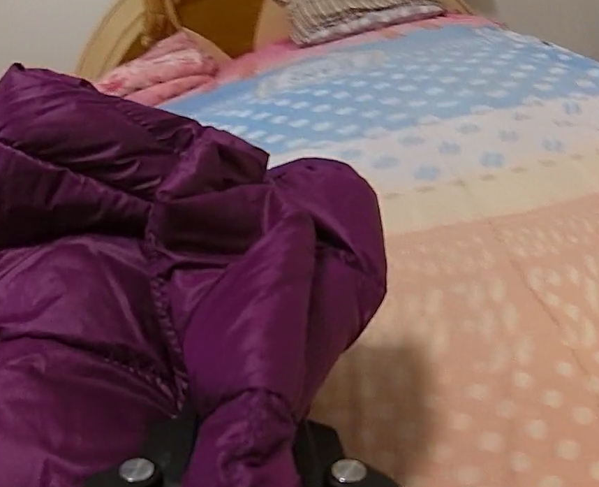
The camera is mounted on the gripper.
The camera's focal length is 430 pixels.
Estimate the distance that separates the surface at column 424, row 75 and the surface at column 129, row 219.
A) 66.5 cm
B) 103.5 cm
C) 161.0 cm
A
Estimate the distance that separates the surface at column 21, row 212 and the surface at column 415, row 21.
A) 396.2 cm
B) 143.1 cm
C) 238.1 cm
B
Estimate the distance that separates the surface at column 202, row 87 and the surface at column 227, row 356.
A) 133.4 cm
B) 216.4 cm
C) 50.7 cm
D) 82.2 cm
A
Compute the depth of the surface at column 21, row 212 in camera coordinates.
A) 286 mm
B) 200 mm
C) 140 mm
C
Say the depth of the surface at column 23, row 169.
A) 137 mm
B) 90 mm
A
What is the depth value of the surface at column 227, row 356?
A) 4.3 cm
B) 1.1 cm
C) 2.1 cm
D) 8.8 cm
D
